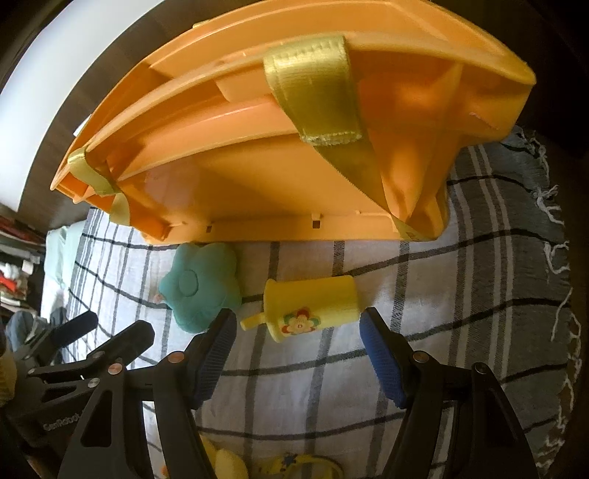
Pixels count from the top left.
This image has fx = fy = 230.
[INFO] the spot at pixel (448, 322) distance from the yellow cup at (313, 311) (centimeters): 9
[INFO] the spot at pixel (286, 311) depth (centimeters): 12
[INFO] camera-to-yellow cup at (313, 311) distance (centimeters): 12
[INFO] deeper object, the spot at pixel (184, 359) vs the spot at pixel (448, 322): spot at pixel (448, 322)
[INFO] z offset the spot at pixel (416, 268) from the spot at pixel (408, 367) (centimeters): 5
